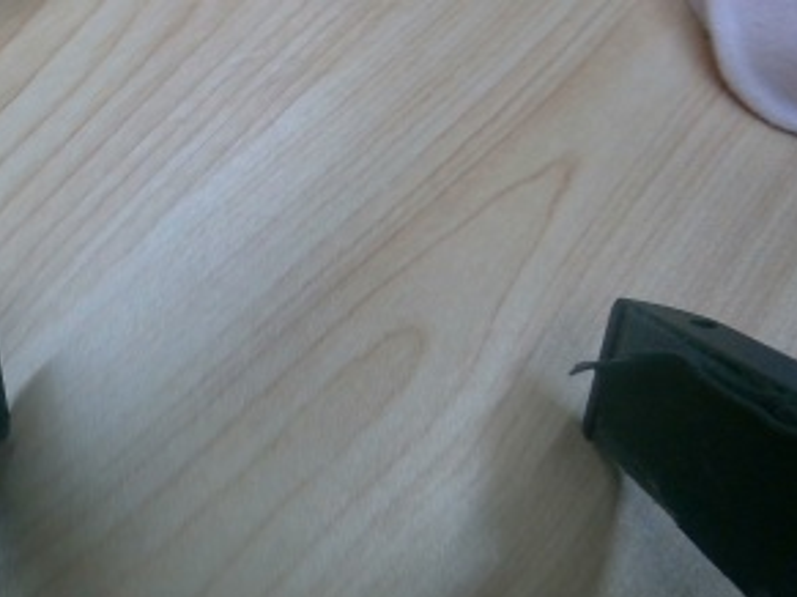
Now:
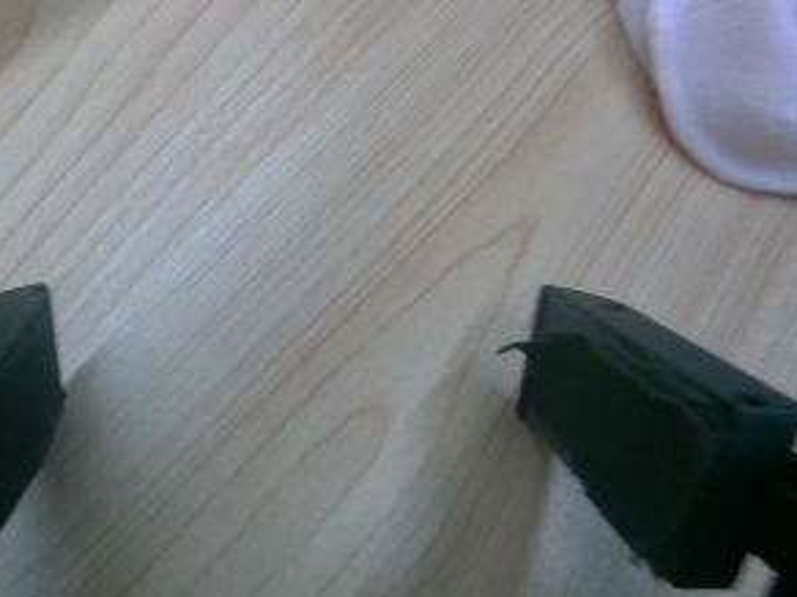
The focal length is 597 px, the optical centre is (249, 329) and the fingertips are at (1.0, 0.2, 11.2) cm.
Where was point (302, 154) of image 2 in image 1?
[344, 89]
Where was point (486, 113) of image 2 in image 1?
[531, 53]
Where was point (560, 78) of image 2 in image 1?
[608, 20]
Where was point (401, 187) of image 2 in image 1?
[443, 122]
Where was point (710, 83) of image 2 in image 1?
[767, 22]
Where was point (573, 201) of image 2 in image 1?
[618, 140]
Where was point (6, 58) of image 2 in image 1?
out of view
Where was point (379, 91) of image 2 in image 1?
[423, 29]
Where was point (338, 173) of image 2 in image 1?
[380, 108]
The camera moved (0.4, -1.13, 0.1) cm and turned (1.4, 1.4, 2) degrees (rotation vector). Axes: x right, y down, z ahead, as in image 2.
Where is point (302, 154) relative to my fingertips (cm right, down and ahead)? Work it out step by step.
Same point in image 1: (344, 89)
Lens distortion: small
With the camera's turn undone = (344, 89) rotated by (-1.4, -1.4, -2) degrees = (320, 104)
Disparity in y = 104 - 154 = -50 px
Pixels from centre = 104 - 329 = -225 px
Depth = (focal length · move down - pixels from centre · move ahead) / disparity = (597 · (-1.13) - (-225) · 0.1) / (-50) = (-674.61 - (-22.5)) / (-50) = -652.11 / (-50) = 13.0 cm
Right of the camera = (x - centre x) · depth / focal length = (302 - 249) · 13.0 / 597 = 1.2 cm
Down from the camera = (y - centre y) · depth / focal length = (154 - 329) · 13.0 / 597 = -3.8 cm
Offset = (right, down, depth) - fingertips = (1.2, -3.8, 13.0) - (1.0, 0.2, 11.2) = (0.2, -4.0, 1.8) cm
Between the fingers? no
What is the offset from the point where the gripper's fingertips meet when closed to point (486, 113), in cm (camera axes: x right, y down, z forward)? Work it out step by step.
Same point in image 1: (531, 53)
Lens distortion: small
With the camera's turn undone = (531, 53) rotated by (-1.4, -1.4, -2) degrees = (501, 64)
Disparity in y = 64 - 113 = -49 px
Pixels from centre = 64 - 329 = -265 px
Depth = (focal length · move down - pixels from centre · move ahead) / disparity = (597 · (-1.13) - (-265) · 0.1) / (-49) = (-674.61 - (-26.5)) / (-49) = -648.11 / (-49) = 13.2 cm
Right of the camera = (x - centre x) · depth / focal length = (486 - 249) · 13.2 / 597 = 5.2 cm
Down from the camera = (y - centre y) · depth / focal length = (113 - 329) · 13.2 / 597 = -4.8 cm
Offset = (right, down, depth) - fingertips = (5.2, -4.8, 13.2) - (1.0, 0.2, 11.2) = (4.2, -5.0, 2.0) cm
Between the fingers? no
